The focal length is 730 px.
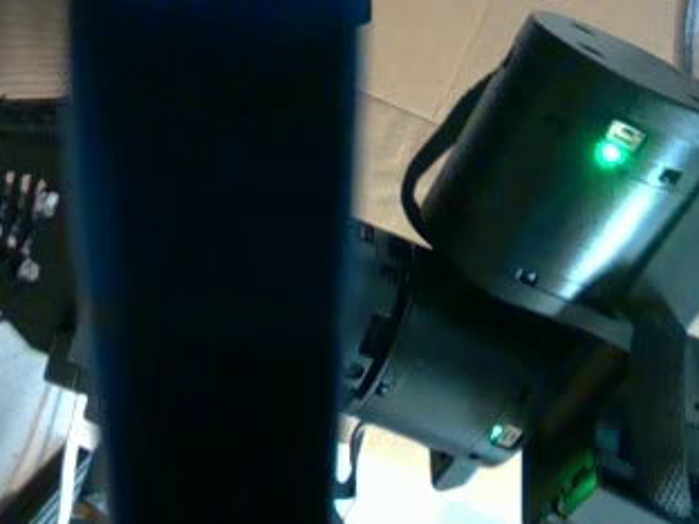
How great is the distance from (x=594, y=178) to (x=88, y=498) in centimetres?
49.2

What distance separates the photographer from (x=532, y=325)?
0.652ft

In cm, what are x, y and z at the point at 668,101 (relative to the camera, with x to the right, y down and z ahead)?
(6.3, -3.2, 15.4)

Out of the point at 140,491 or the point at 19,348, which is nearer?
the point at 140,491

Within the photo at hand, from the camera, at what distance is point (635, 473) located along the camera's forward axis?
0.177 metres

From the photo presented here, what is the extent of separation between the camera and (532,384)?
0.638 feet

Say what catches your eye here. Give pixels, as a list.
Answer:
- phone [207, 305]

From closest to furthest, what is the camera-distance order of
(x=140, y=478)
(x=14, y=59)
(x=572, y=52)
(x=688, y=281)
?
(x=140, y=478) < (x=572, y=52) < (x=688, y=281) < (x=14, y=59)

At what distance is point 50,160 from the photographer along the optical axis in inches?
6.65

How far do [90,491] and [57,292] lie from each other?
1.368ft

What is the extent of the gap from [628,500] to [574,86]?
9.3 centimetres

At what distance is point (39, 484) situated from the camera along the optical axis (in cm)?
50.6

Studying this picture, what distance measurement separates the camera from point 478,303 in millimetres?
198

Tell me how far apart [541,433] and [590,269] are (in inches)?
1.91

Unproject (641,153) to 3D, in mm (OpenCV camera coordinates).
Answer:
(60, -22, 159)

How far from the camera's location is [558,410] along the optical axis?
0.194m

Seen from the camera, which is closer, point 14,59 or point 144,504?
point 144,504

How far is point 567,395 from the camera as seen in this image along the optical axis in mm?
194
